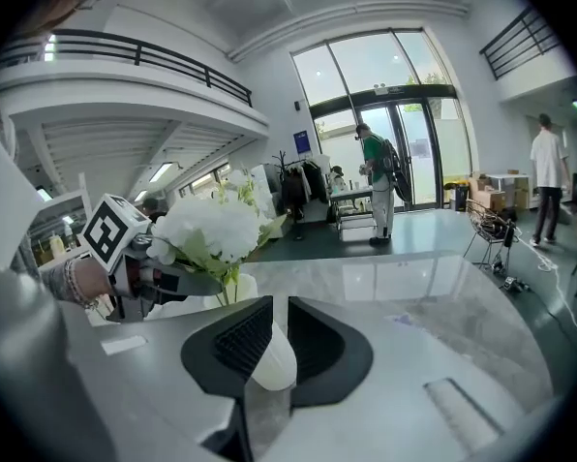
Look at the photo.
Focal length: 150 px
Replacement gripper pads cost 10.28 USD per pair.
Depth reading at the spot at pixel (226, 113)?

Relative to the camera, the spot at pixel (226, 113) sits at a depth of 1.84 m.

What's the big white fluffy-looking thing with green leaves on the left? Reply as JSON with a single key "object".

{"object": "bunch of white flowers"}

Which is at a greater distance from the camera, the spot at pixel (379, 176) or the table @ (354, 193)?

Of the spot at pixel (379, 176) and the table @ (354, 193), the one sitting further away is the table @ (354, 193).

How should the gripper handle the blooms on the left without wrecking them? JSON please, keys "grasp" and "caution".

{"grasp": "hold by the stems with a light grip", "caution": "keep the jaws off the petals and move slowly"}

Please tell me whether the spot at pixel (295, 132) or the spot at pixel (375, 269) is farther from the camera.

When the spot at pixel (295, 132) and the spot at pixel (375, 269) are compared by camera distance, the farther is the spot at pixel (295, 132).

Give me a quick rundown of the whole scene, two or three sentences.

Fisheye view over a shiny table in a bright, high-ceilinged room with a balcony and tall glass doors at the back. Black gripper jaws are in the foreground, and on the left a hand is near another gripper-like device with a black-and-white marker cube, next to white flowers. A few people, a clothes rack and some cardboard boxes are in the background.

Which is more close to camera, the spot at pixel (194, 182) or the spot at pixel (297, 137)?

The spot at pixel (194, 182) and the spot at pixel (297, 137) differ in depth, and the closer of them is the spot at pixel (297, 137).

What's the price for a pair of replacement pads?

10.28 USD per pair

